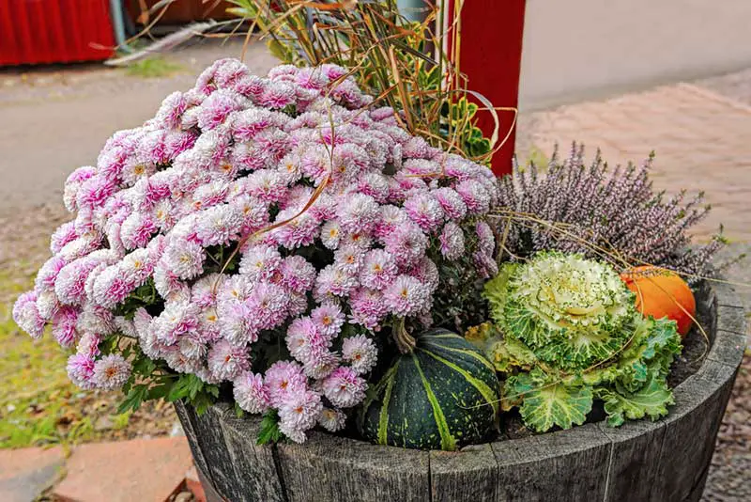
> Say the depth of the striped gourd seen at 433,397.
108.3 cm
> How far does the orange mini pumpkin seen at 662,295 sit from the ornamental cabbage seen at 574,342?
17.3 cm
> How much is the width of the ornamental cabbage seen at 574,342?
23.0 cm
> Is the striped gourd seen at 433,397 more than 9 cm in width?
Yes
> Estimate the distance between the camera and the ornamental cabbage seen at 574,342.
115.2 cm
